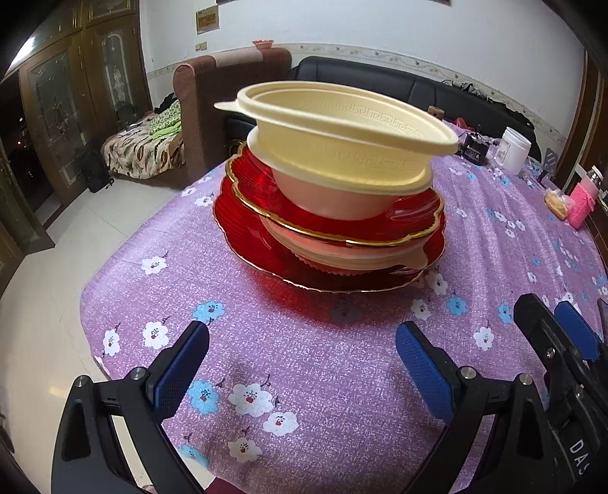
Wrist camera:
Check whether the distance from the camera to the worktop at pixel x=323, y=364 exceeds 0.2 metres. no
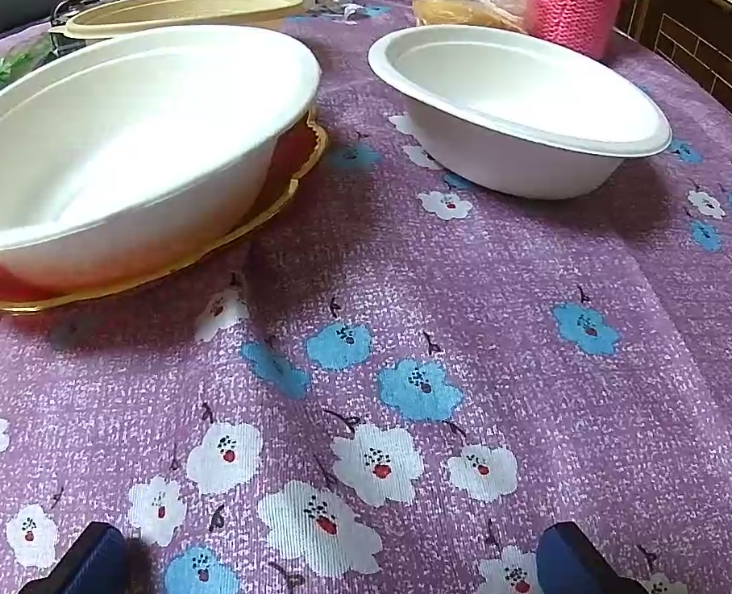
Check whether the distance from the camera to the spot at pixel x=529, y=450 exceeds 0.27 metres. no
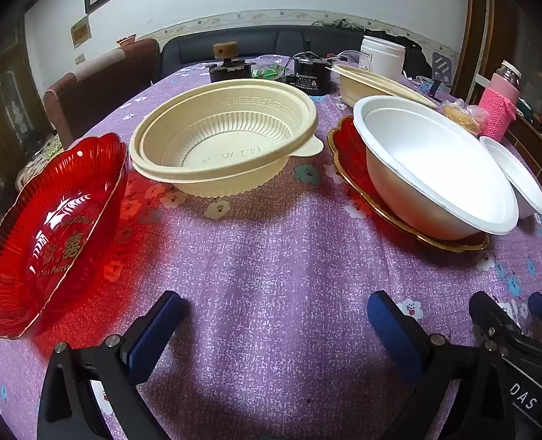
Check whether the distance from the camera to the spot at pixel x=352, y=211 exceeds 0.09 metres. yes
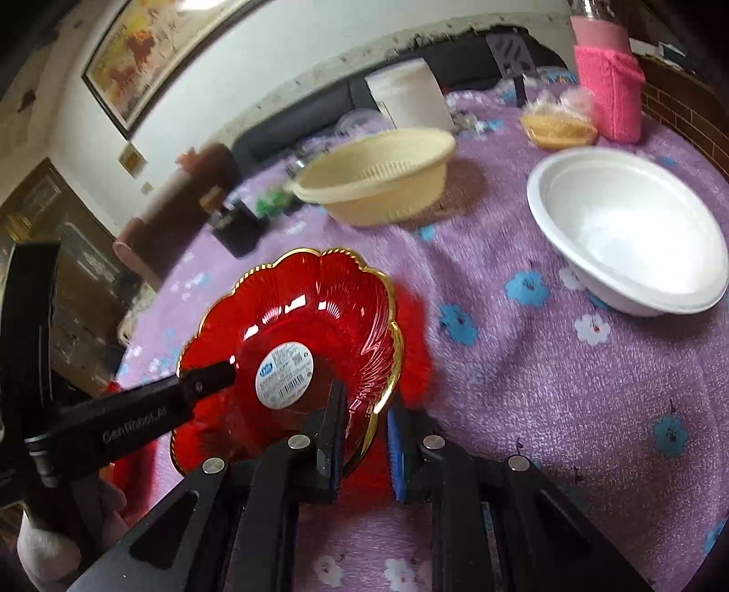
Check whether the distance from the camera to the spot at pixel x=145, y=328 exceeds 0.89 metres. no
